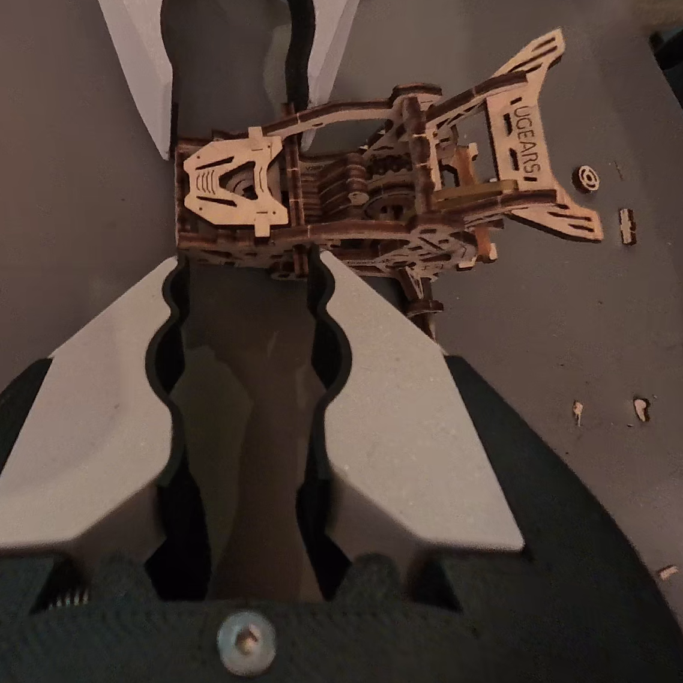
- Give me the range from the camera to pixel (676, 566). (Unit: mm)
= 232
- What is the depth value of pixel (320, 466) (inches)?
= 3
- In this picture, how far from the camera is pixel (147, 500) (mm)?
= 66
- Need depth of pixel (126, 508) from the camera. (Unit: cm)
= 6
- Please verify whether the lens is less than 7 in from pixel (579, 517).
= Yes
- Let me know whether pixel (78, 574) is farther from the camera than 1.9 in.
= Yes
